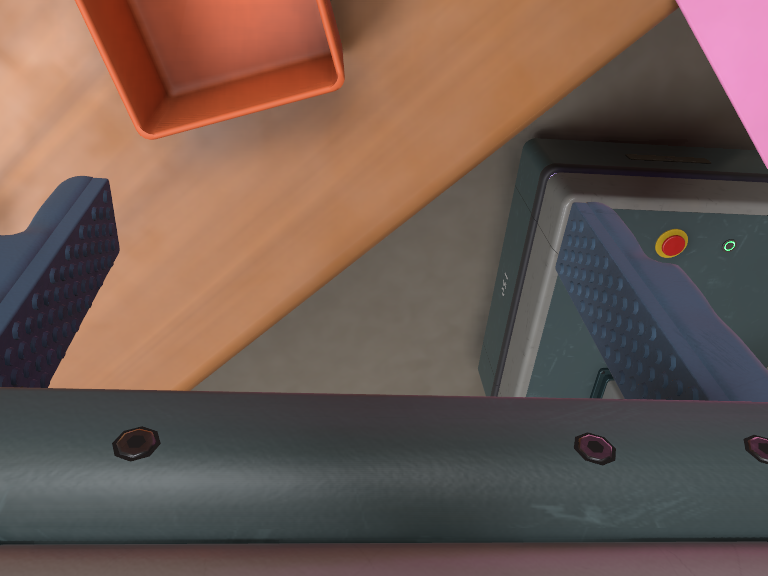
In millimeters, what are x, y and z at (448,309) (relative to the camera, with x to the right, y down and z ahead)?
(130, 43, 1313)

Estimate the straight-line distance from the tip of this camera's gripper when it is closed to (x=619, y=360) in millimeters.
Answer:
71

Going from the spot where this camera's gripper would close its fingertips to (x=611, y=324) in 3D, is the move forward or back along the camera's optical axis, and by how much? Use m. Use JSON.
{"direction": "back", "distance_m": 0.024}

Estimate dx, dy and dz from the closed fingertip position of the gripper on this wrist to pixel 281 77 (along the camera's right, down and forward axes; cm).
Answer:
(-3.7, -8.0, 13.4)

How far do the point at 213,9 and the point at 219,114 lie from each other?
0.060m

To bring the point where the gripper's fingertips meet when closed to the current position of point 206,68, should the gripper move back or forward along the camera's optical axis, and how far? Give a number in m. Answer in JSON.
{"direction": "forward", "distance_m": 0.147}

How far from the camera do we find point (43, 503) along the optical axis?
0.204 ft

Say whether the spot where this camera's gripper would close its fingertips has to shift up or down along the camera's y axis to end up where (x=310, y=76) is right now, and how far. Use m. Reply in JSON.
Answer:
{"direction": "up", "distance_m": 0.077}

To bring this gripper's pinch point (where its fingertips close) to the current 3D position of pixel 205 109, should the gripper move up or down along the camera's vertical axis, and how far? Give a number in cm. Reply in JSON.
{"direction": "up", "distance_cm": 6.2}

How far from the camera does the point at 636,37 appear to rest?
12.78 inches

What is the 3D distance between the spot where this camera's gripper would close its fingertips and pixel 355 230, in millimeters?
204

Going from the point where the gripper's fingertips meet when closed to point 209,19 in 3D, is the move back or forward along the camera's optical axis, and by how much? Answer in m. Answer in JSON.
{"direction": "forward", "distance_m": 0.136}

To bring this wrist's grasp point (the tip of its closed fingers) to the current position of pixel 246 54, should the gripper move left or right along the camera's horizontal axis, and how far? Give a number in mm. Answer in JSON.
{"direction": "left", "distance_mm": 56}

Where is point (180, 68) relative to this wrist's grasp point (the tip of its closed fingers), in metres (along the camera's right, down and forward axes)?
(-0.087, -0.088, 0.146)

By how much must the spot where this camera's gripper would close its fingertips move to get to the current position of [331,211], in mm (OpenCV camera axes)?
(-20, -27, 196)

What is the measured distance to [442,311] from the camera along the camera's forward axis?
1.315 metres

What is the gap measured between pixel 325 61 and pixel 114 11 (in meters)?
0.091

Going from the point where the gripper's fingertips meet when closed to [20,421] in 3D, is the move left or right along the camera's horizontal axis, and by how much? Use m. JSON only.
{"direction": "left", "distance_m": 0.030}

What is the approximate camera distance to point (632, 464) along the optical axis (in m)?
0.073

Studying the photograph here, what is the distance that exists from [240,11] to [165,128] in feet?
0.226
